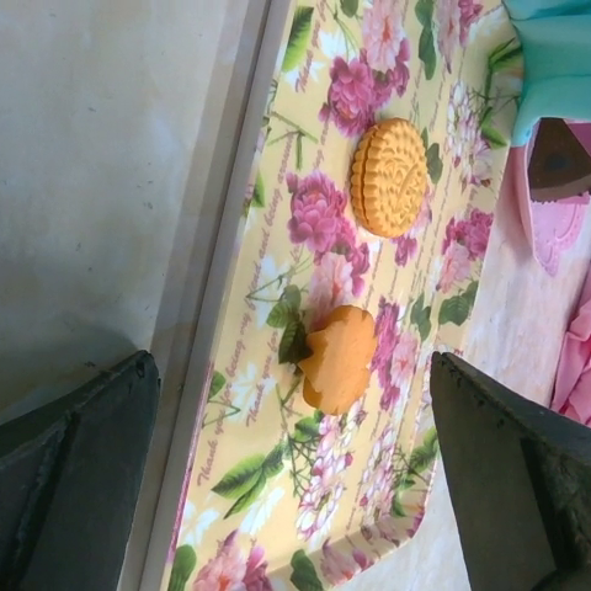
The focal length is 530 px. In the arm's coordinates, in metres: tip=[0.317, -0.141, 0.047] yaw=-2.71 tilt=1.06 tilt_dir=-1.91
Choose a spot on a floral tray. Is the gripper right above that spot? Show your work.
Floral tray: pixel (308, 485)
Spot straight below the gripper: (224, 346)
Error right in the image ≈ 0.058 m
Error up in the image ≈ -0.077 m
Image right, in the arm's axes = (cos(yaw), sin(yaw)) = (cos(-2.71), sin(-2.71)) = (-0.908, -0.418)
Image up, in the arm's axes = (-sin(yaw), cos(yaw)) = (0.418, -0.908)
Move = error right · image right + error up · image up = 0.058 · (-0.908, -0.418) + (-0.077) · (0.418, -0.908) = (-0.085, 0.046) m
Goal = tip + move = (0.317, -0.141) + (-0.085, 0.046) = (0.232, -0.095) m
Length of the move = √((-0.085)² + 0.046²) = 0.097 m
Lined up (within 0.02 m)? 0.097 ≥ 0.02, so no
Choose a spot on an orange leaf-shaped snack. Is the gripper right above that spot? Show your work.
Orange leaf-shaped snack: pixel (340, 344)
Spot straight below the gripper: (224, 346)
Error right in the image ≈ 0.049 m
Error up in the image ≈ -0.008 m
Image right, in the arm's axes = (cos(yaw), sin(yaw)) = (cos(-2.71), sin(-2.71)) = (-0.908, -0.418)
Image up, in the arm's axes = (-sin(yaw), cos(yaw)) = (0.418, -0.908)
Move = error right · image right + error up · image up = 0.049 · (-0.908, -0.418) + (-0.008) · (0.418, -0.908) = (-0.048, -0.013) m
Goal = tip + move = (0.317, -0.141) + (-0.048, -0.013) = (0.269, -0.154) m
Length of the move = √((-0.048)² + (-0.013)²) = 0.050 m
Lined up (within 0.02 m)? 0.050 ≥ 0.02, so no
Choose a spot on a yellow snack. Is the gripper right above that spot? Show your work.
Yellow snack: pixel (387, 171)
Spot straight below the gripper: (224, 346)
Error right in the image ≈ 0.077 m
Error up in the image ≈ 0.056 m
Image right, in the arm's axes = (cos(yaw), sin(yaw)) = (cos(-2.71), sin(-2.71)) = (-0.908, -0.418)
Image up, in the arm's axes = (-sin(yaw), cos(yaw)) = (0.418, -0.908)
Move = error right · image right + error up · image up = 0.077 · (-0.908, -0.418) + 0.056 · (0.418, -0.908) = (-0.047, -0.083) m
Goal = tip + move = (0.317, -0.141) + (-0.047, -0.083) = (0.270, -0.224) m
Length of the move = √((-0.047)² + (-0.083)²) = 0.095 m
Lined up (within 0.02 m)? 0.095 ≥ 0.02, so no
